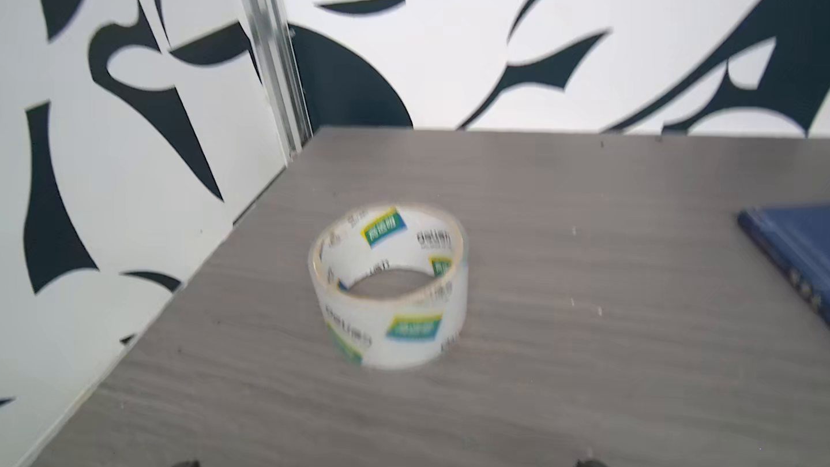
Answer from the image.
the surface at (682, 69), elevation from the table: 4 centimeters.
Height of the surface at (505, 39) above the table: 7 centimeters.
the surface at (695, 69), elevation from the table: 4 centimeters.
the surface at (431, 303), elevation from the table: 4 centimeters.
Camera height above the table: 18 centimeters.
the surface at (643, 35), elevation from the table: 7 centimeters.
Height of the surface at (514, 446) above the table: 0 centimeters.
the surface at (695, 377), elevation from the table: 0 centimeters.
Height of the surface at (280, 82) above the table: 5 centimeters.
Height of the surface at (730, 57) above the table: 5 centimeters.
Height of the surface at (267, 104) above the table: 3 centimeters.
